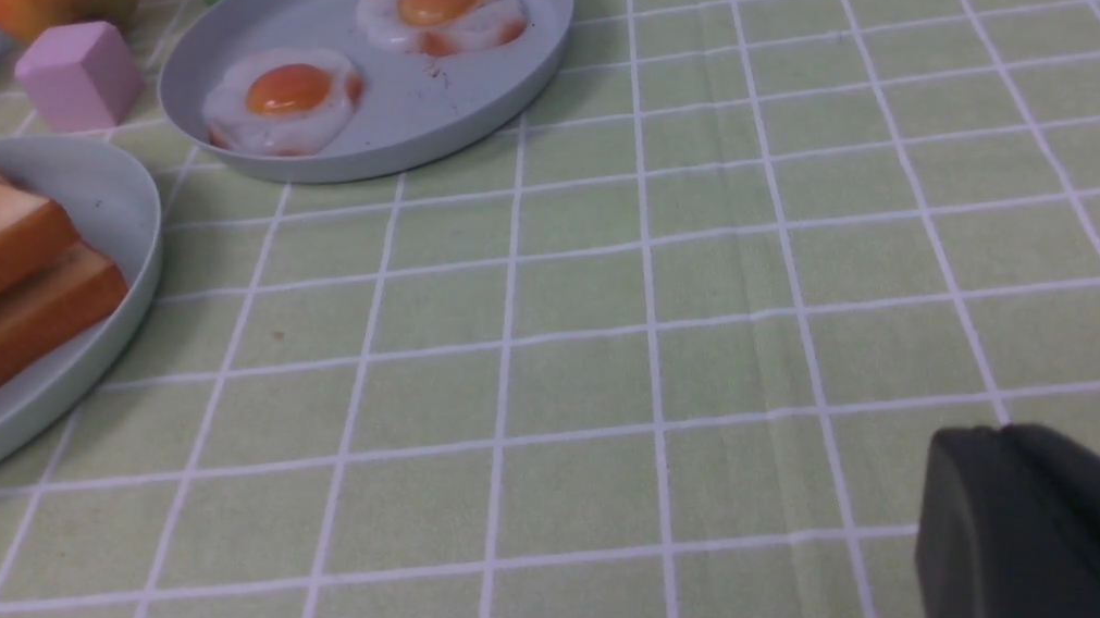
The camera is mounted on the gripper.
Is the lilac block @ (78, 73) less broad than 10 cm?
Yep

Which lateral direction should the lilac block @ (78, 73) be displaced in so that it is horizontally centred in the frame, the camera remaining stationary?
Right

